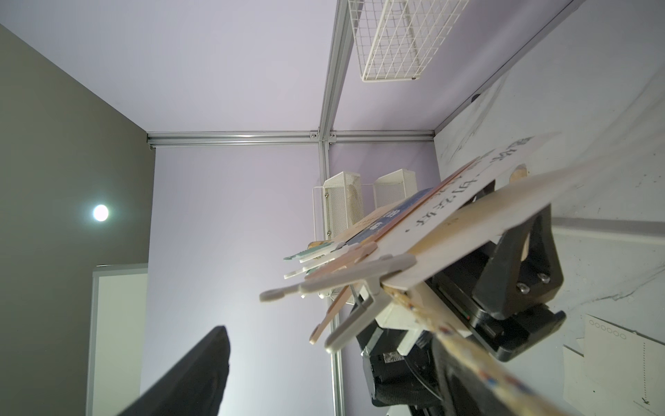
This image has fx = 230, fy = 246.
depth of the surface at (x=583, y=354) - 399 millimetres
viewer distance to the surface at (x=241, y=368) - 664 millimetres
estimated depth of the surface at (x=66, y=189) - 1557 millimetres
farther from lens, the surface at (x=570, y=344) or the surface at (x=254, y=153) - The surface at (x=254, y=153)
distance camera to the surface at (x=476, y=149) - 623 millimetres
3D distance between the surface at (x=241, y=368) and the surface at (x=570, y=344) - 755 millimetres
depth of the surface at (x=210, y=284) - 697 millimetres
